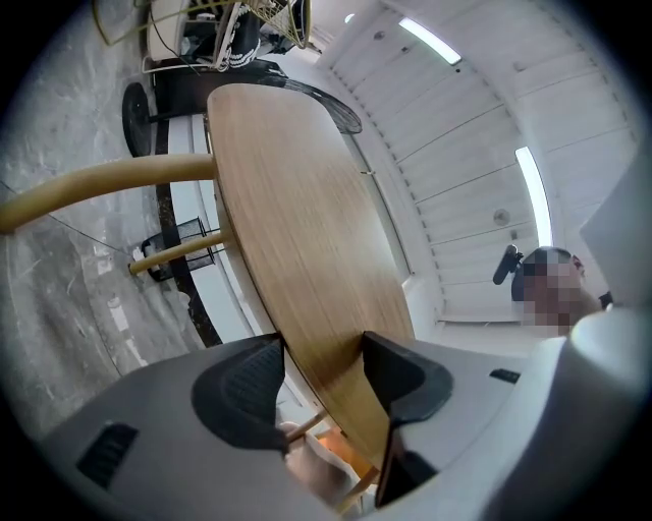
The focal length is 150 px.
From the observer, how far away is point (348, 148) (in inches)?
75.57

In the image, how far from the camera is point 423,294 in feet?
6.559

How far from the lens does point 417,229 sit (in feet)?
6.659

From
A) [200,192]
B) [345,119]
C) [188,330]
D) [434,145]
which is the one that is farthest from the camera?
[345,119]

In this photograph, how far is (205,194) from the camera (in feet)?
2.580

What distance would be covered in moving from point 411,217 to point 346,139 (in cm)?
150.1

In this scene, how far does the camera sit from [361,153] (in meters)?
2.048

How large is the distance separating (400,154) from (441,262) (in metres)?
1.776

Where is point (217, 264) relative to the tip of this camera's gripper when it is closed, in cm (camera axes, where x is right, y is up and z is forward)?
(-68.3, 3.8, 74.5)

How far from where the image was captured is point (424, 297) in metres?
2.013

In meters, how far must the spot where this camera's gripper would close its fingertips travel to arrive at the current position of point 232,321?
1.000

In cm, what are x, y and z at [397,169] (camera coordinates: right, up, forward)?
(111.9, 142.0, 202.5)

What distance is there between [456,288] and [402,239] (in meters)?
1.221

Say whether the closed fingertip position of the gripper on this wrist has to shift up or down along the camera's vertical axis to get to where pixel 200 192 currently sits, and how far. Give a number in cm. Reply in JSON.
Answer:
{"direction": "up", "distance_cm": 49.5}

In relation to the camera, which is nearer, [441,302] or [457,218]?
[457,218]

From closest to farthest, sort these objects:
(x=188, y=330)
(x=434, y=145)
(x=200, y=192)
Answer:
(x=188, y=330) < (x=200, y=192) < (x=434, y=145)

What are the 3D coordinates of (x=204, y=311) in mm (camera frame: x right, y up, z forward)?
(-711, -298, 750)

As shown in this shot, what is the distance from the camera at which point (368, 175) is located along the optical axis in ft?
6.660

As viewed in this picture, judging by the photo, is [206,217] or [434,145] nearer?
[206,217]

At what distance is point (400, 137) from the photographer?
1779 mm

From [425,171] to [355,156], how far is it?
102.8 cm

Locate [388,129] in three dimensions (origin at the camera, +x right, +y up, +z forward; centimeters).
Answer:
(98.5, 204.4, 184.2)

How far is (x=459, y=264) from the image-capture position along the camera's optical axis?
1.858m

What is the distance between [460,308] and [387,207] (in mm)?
2103

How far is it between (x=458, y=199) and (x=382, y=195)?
1070mm

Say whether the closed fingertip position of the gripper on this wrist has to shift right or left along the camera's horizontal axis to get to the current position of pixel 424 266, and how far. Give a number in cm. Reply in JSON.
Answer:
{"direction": "right", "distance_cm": 148.5}

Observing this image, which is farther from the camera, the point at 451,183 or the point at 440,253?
the point at 440,253
